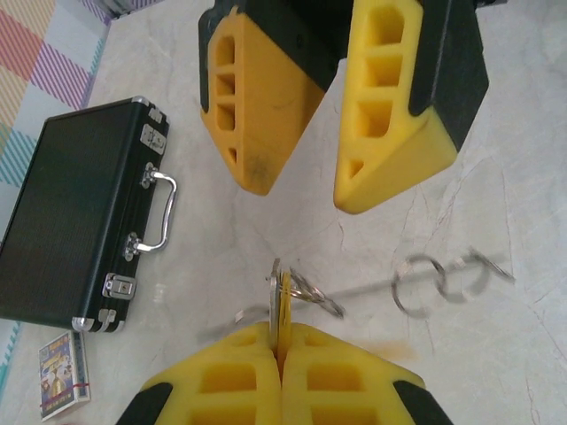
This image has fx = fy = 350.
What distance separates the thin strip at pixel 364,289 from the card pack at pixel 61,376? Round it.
~37 cm

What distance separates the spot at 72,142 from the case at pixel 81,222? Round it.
~14 cm

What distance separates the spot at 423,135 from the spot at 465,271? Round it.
~25 cm

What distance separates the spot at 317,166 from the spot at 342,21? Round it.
~24 cm

